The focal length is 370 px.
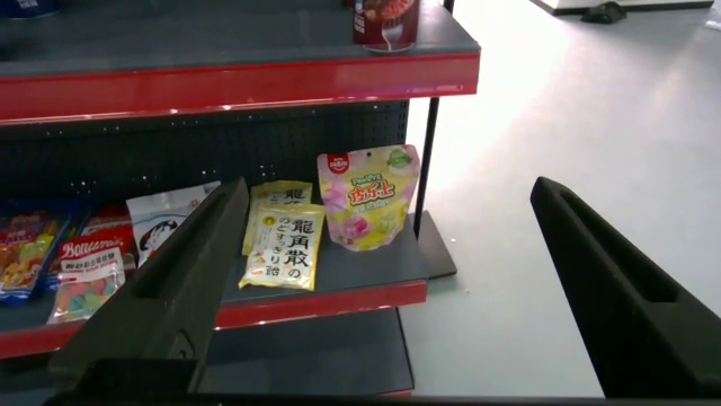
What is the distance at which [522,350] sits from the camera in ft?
3.63

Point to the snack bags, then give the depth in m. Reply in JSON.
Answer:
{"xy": [287, 241], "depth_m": 0.699}

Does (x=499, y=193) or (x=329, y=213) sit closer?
(x=329, y=213)

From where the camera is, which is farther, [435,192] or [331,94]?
[435,192]

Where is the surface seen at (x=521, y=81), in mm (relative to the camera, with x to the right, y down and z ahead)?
(1009, -749, 2287)

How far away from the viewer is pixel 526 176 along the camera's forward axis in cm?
169.2

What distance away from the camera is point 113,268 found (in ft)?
2.10

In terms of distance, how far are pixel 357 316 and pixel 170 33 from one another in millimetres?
869

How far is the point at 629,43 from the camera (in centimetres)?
273.1

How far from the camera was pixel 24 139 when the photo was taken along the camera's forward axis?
71.1cm

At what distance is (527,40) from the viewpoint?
2734mm

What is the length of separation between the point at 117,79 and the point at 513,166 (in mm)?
1691

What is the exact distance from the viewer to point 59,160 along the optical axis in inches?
29.19

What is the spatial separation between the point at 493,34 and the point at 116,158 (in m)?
2.79

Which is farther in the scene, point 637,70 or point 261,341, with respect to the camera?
point 637,70

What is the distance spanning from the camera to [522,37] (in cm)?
274.8

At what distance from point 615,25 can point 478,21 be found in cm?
112.1

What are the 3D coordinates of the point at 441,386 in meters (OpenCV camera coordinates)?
(0.231, 0.509, 1.028)
